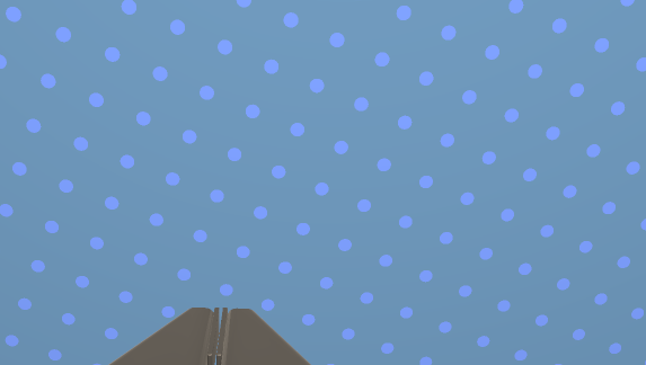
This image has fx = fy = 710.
How far away from the viewer does the spot at (548, 263) sit? In centimetres, please.
Depth: 28.0 cm.
So how far is the spot at (548, 263) from the spot at (603, 142)? In centimetres, please.
Estimated: 5.1 cm.
How far does the spot at (293, 285) lie from the point of view of this shot? In centimetres, please.
About 27.5 cm.
